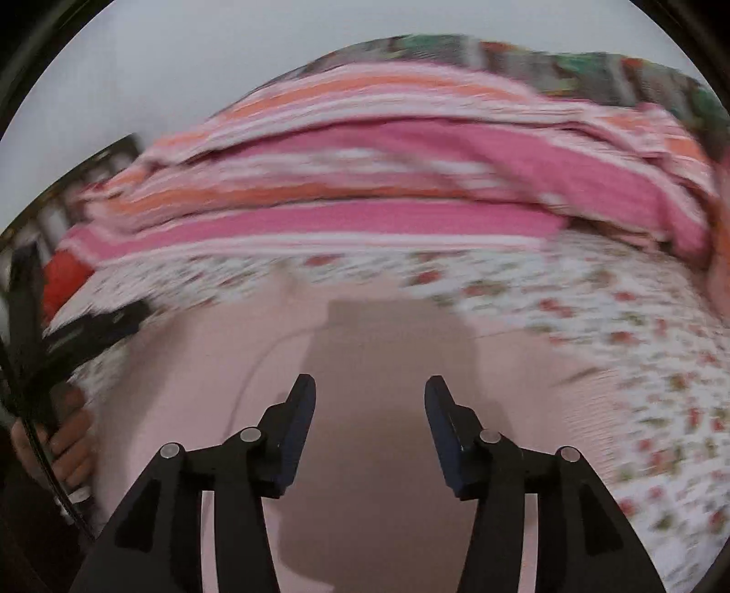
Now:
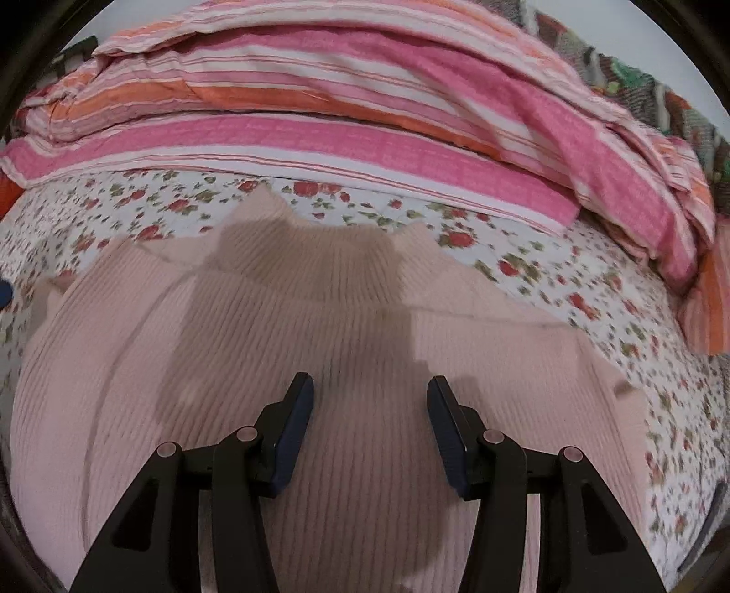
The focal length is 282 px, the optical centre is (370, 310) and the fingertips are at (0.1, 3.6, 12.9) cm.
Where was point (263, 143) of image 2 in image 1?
[284, 230]
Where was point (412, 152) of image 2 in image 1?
[388, 215]
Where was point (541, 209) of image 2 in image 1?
[515, 231]
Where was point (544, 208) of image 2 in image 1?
[518, 229]
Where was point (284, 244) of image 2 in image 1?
[300, 301]
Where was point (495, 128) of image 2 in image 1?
[452, 175]
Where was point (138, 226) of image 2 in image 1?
[202, 298]
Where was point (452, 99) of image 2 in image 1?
[411, 162]
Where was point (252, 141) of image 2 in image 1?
[277, 230]
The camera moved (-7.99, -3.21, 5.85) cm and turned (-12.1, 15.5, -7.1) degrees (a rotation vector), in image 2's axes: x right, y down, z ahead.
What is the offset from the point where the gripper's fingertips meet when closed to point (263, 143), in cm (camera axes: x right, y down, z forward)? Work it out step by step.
In image 1: (284, 230)
Lens distortion: too large to triangulate
Depth: about 22.9 cm
Right of the camera: about -10.7 cm
Down from the camera: about -16.6 cm
From the fingertips = (right, down, depth) - fingertips = (-10.7, -16.6, 22.9) - (0.1, 3.6, 12.9) = (-10.8, -20.2, 10.0) cm
Between the fingers? no
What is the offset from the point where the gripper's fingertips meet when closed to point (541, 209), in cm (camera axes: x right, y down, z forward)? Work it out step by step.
In image 1: (515, 231)
Lens distortion: too large to triangulate
Depth: about 24.6 cm
Right of the camera: about 18.3 cm
Down from the camera: about -10.9 cm
From the fingertips = (right, down, depth) - fingertips = (18.3, -10.9, 24.6) - (0.1, 3.6, 12.9) = (18.2, -14.5, 11.7) cm
Between the fingers? no
